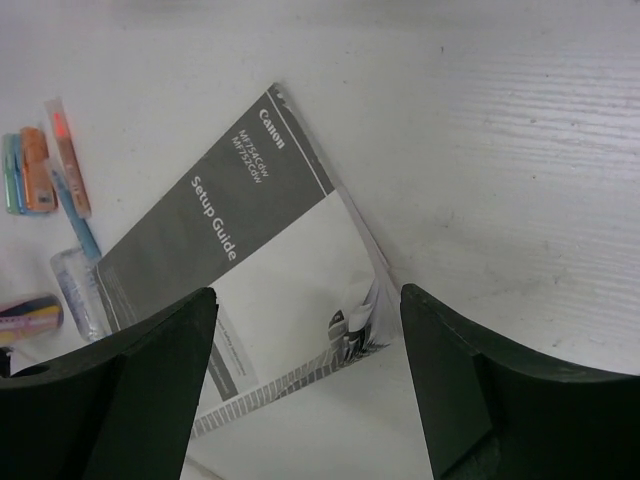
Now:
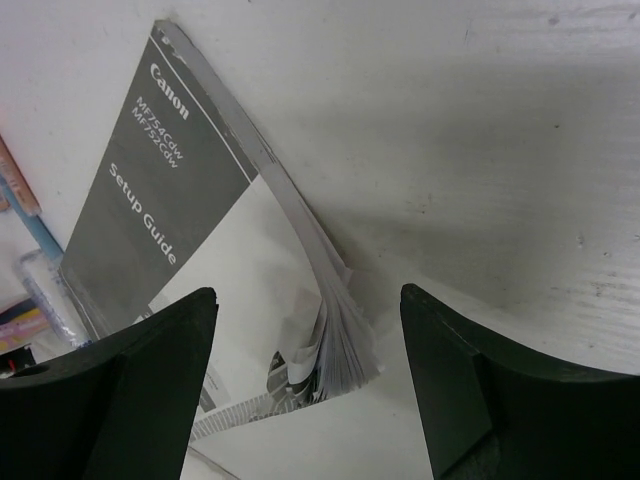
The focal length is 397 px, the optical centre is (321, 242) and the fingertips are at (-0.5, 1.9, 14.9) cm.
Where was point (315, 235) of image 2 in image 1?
[368, 238]
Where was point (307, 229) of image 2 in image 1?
[364, 233]
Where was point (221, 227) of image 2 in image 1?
[289, 229]
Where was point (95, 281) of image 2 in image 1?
[135, 278]
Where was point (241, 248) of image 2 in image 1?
[304, 245]
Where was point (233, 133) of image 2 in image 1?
[319, 160]
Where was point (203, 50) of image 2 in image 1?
[300, 107]
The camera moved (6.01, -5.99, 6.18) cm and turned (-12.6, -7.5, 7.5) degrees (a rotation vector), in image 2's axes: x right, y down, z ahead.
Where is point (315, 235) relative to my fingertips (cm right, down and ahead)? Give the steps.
Match in image 1: (368, 238)
Lens distortion: small
With the camera's turn undone = (368, 238) rotated by (12.6, 7.5, -7.5) degrees = (417, 138)
Shift in x = 417 - 315 = 102 px
Pixels from centre = 417 - 321 = 96 px
Depth = (focal length * move right - pixels from centre * move ahead) / shift = (397 * 6.01 - 96 * 6.18) / 102 = (2385.97 - 593.28) / 102 = 1792.69 / 102 = 17.6 cm
Right of the camera = (x - centre x) * depth / focal length = (315 - 321) * 17.6 / 397 = -0.3 cm
Down from the camera = (y - centre y) * depth / focal length = (235 - 242) * 17.6 / 397 = -0.3 cm
Offset = (right, down, depth) - fingertips = (-0.3, -0.3, 17.6) - (-0.5, 1.9, 14.9) = (0.2, -2.2, 2.7) cm
Between the fingers? no
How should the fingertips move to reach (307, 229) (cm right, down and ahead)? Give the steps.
Match in image 1: (364, 233)
Lens distortion: small
With the camera's turn undone = (364, 233) rotated by (12.6, 7.5, -7.5) degrees = (412, 133)
Shift in x = 412 - 307 = 105 px
Pixels from centre = 412 - 321 = 91 px
Depth = (focal length * move right - pixels from centre * move ahead) / shift = (397 * 6.01 - 91 * 6.18) / 105 = (2385.97 - 562.38) / 105 = 1823.59 / 105 = 17.4 cm
Right of the camera = (x - centre x) * depth / focal length = (307 - 321) * 17.4 / 397 = -0.6 cm
Down from the camera = (y - centre y) * depth / focal length = (229 - 242) * 17.4 / 397 = -0.6 cm
Offset = (right, down, depth) - fingertips = (-0.6, -0.6, 17.4) - (-0.5, 1.9, 14.9) = (-0.1, -2.5, 2.5) cm
Between the fingers? no
